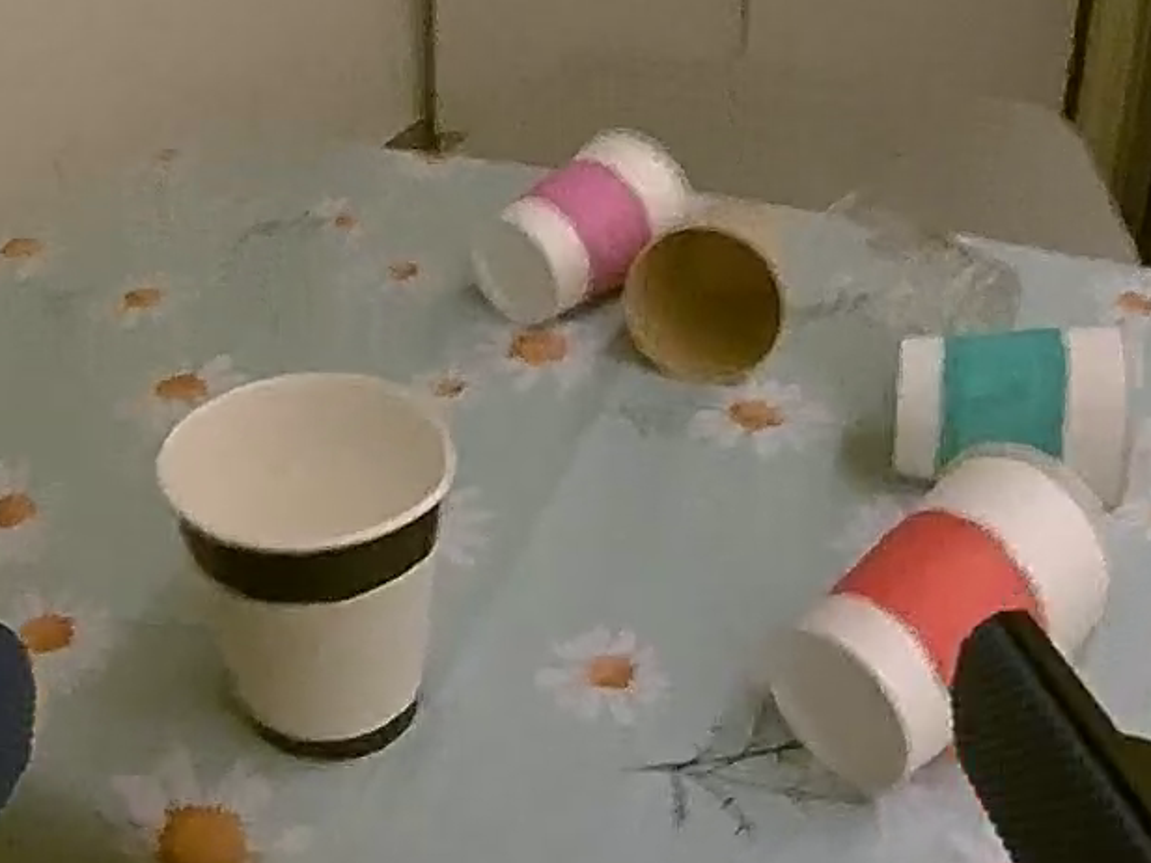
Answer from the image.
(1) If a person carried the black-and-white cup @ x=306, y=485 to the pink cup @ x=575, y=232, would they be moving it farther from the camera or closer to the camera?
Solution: Farther.
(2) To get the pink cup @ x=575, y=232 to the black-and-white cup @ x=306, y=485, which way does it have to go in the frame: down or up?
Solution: Down.
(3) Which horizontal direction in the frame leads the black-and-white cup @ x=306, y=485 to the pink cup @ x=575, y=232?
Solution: Right.
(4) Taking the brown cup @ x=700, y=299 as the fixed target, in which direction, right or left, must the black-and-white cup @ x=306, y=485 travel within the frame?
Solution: Right.
